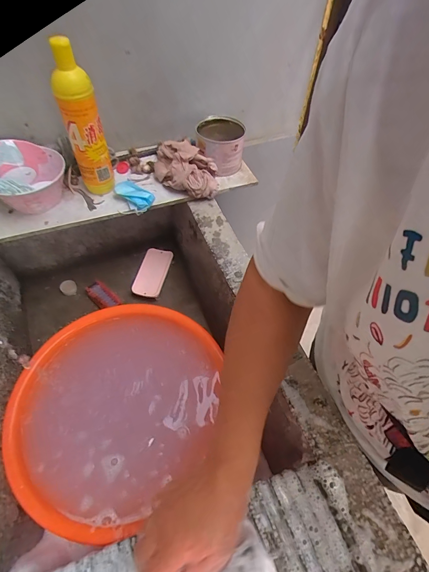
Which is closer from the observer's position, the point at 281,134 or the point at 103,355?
the point at 103,355

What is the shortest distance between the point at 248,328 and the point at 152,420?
0.27 m

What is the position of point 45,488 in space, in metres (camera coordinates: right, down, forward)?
(-0.235, 0.281, 0.436)

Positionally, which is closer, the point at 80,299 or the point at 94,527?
the point at 94,527

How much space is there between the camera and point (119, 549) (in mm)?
373

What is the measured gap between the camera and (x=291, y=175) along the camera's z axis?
0.24 meters

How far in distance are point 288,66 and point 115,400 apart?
0.73 m

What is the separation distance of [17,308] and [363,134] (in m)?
0.71

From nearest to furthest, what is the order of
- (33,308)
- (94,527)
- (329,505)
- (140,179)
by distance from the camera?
(329,505), (94,527), (140,179), (33,308)

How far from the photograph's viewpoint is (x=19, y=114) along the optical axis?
1.785 feet

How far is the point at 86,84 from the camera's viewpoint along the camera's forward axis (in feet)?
1.50

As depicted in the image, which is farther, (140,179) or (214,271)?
(140,179)

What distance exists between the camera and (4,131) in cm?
58.2

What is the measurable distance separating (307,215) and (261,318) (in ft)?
0.39

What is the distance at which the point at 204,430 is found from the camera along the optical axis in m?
0.49

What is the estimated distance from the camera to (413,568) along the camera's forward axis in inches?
12.70

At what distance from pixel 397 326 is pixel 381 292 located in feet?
0.07

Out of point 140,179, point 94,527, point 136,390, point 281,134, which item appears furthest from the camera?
point 281,134

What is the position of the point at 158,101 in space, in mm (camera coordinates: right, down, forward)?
(-104, -339, 576)

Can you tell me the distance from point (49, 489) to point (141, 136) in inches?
25.30

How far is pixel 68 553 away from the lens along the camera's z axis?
453mm

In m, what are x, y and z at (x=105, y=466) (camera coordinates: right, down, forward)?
(-0.157, 0.260, 0.452)

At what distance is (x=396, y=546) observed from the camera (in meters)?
0.33
